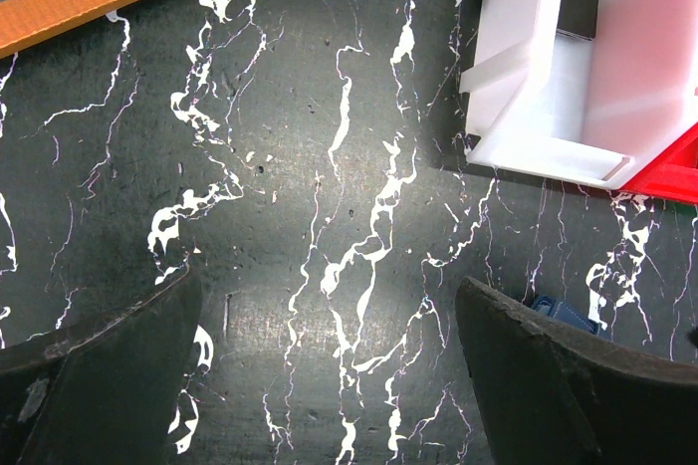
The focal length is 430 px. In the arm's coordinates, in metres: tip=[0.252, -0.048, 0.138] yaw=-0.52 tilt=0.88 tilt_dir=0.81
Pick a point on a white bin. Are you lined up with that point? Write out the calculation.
White bin: pixel (583, 106)
Spot straight below the gripper: (272, 253)
Gap right in the image: about 0.235 m
Gap up in the image: about 0.108 m
Image right, in the arm's axes = (cos(yaw), sin(yaw)) = (cos(-0.52), sin(-0.52)) = (0.868, -0.497)
Image up, in the arm's axes = (-sin(yaw), cos(yaw)) = (0.497, 0.868)
Move = gap right * image right + gap up * image up = 0.235 * (0.868, -0.497) + 0.108 * (0.497, 0.868) = (0.258, -0.023) m
New position = tip + move = (0.252, -0.048) + (0.258, -0.023) = (0.510, -0.071) m
Length of the move = sqrt(0.258^2 + (-0.023)^2) = 0.259 m
Lined up (within 0.02 m)? 0.259 >= 0.02, so no
